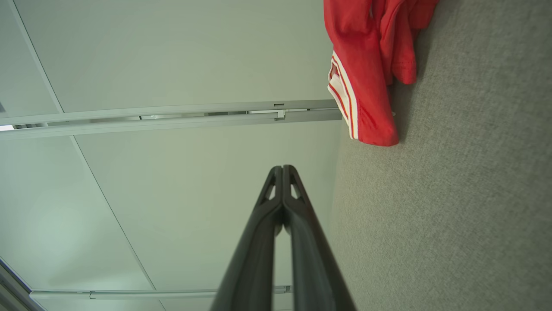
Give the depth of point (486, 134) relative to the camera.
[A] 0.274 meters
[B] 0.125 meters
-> [B]
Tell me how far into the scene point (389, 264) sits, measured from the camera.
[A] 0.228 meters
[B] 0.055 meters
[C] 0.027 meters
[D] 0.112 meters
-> [A]
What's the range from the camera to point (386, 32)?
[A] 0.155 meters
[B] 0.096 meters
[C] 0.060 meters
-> [A]
